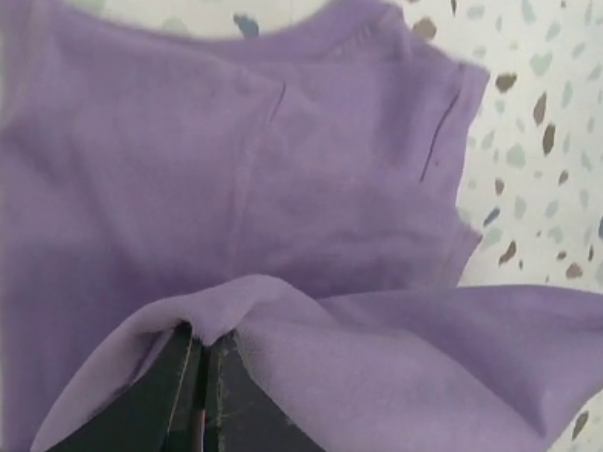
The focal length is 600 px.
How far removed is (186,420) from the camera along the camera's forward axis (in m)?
0.086

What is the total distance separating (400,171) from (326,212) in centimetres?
5.1

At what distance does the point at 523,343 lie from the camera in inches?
8.30

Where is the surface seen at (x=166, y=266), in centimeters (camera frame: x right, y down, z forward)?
(-6.2, 1.9, 27.1)

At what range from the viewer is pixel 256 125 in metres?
0.283

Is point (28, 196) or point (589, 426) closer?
point (28, 196)

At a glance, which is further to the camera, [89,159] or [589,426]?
[589,426]

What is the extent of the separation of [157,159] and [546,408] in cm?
17.8

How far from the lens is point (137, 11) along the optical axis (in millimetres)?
249

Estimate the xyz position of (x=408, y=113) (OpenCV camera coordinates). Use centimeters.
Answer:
(5.7, -6.1, 33.1)

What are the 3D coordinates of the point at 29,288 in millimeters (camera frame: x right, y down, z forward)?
(-113, 26, 239)

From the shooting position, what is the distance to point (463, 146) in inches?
14.27

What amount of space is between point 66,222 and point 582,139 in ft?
1.181

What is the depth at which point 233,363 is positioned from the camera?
0.111 meters

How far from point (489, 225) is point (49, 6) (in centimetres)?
29.5

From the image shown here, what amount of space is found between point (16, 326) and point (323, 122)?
0.173 m

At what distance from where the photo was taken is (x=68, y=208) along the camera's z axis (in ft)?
0.798

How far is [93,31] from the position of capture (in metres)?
0.235

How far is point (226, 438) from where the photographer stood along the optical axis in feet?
0.256

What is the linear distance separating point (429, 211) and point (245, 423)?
281 millimetres

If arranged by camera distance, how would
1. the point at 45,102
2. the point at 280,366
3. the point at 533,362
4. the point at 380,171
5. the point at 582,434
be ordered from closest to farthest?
1. the point at 280,366
2. the point at 533,362
3. the point at 45,102
4. the point at 380,171
5. the point at 582,434

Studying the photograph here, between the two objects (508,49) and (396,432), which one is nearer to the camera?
(396,432)

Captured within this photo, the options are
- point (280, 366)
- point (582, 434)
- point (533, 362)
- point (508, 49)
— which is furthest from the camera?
point (582, 434)
